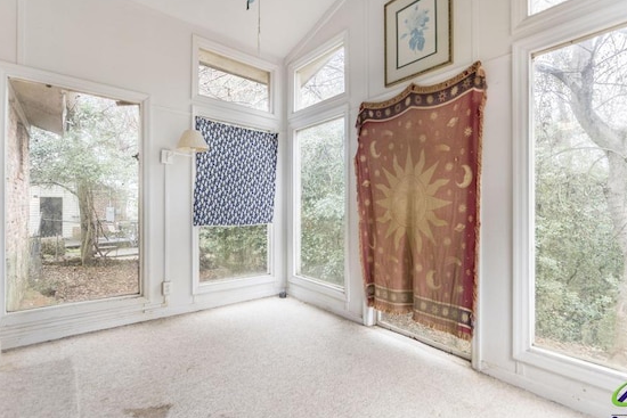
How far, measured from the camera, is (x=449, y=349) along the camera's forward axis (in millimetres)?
2511

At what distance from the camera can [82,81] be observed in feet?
9.18

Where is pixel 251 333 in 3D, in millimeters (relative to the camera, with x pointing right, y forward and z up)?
(-573, 2927, -1147)

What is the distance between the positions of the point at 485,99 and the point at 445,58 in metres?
0.51

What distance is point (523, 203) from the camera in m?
2.01

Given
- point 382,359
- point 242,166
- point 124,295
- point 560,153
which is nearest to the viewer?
point 560,153

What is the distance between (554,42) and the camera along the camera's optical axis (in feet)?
6.09

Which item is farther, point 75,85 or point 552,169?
point 75,85

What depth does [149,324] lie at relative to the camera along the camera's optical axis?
3.13 metres

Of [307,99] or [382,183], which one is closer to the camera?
[382,183]

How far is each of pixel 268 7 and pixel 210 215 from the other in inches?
93.6

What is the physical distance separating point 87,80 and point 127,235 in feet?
4.88

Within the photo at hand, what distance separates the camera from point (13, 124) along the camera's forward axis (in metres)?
2.58

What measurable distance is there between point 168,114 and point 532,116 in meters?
3.26

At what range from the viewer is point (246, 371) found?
7.38 ft

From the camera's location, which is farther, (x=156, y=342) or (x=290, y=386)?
(x=156, y=342)

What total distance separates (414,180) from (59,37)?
3.31m

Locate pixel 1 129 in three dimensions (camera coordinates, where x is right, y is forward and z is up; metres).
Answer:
(-2.48, 2.48, 0.64)

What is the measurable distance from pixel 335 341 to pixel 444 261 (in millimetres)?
1166

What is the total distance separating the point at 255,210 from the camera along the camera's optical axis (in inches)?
152

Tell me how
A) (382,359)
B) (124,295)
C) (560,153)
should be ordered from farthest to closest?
1. (124,295)
2. (382,359)
3. (560,153)

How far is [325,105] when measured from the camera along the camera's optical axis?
346 centimetres

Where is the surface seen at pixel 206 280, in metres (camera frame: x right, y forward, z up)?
(-1.22, 3.61, -0.82)
